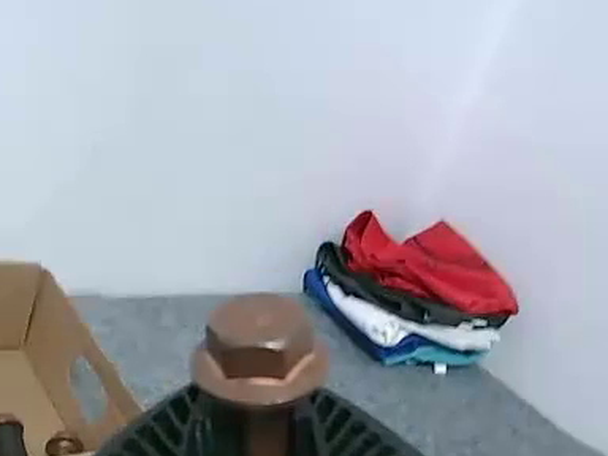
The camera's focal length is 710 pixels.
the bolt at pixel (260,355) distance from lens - 11 cm
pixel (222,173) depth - 65 cm
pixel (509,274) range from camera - 78 cm
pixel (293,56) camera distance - 64 cm
